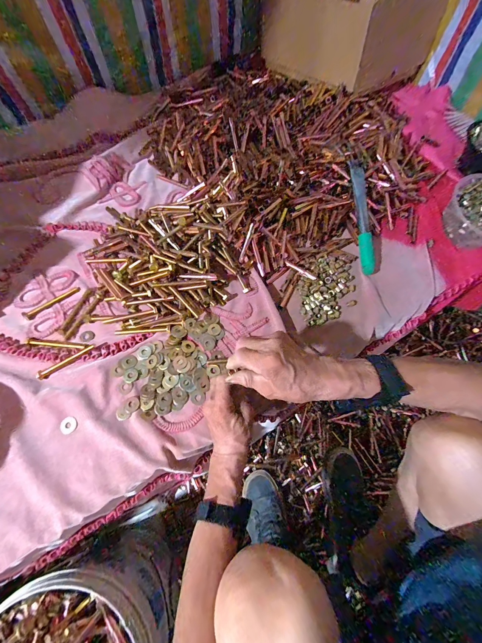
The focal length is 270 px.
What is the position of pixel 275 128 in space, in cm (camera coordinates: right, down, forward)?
(9.2, -51.0, 70.7)

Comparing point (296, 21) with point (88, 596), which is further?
point (296, 21)

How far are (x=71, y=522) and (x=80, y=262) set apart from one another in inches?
18.42

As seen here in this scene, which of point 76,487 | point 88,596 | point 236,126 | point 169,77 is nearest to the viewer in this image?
point 76,487

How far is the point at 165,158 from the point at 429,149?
72.0cm

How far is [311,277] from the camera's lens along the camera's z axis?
55.5cm

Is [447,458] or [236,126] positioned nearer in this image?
[447,458]

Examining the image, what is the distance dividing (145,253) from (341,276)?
0.409 meters

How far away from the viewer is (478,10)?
2.130ft

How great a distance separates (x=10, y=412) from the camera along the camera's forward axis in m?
0.448

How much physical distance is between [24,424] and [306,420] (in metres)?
0.631

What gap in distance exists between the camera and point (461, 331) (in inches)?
36.70

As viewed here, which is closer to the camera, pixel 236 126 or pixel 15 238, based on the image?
pixel 15 238

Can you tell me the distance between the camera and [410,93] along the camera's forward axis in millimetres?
867

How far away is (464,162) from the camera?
703mm

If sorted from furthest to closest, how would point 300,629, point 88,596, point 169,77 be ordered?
point 169,77 → point 88,596 → point 300,629

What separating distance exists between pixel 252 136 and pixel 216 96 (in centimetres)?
21.2

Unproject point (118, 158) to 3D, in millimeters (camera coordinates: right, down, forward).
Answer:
(-310, -414, 681)

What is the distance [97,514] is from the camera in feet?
1.326

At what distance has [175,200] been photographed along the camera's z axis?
654 millimetres

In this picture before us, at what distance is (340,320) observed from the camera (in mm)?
531

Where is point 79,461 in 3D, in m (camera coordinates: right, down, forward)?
(-0.253, 0.219, 0.420)

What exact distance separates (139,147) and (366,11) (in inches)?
24.53
